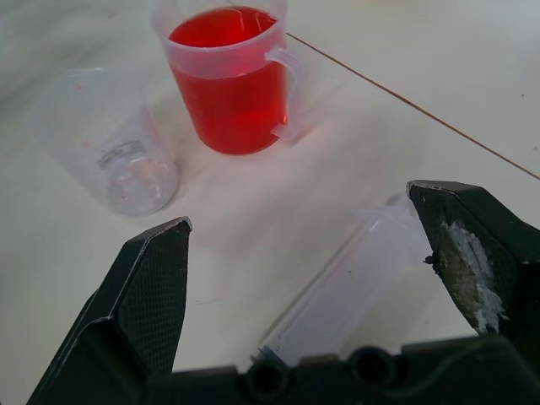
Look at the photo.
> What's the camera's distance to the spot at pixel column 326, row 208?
Around 24.7cm.
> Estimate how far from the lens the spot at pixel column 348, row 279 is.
Around 21.7cm.
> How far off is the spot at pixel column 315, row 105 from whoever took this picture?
Around 30.3cm.
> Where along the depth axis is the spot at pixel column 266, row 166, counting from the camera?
Around 27.0cm.
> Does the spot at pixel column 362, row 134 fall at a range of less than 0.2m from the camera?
No.
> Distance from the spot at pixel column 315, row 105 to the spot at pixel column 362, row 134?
Around 5.1cm.
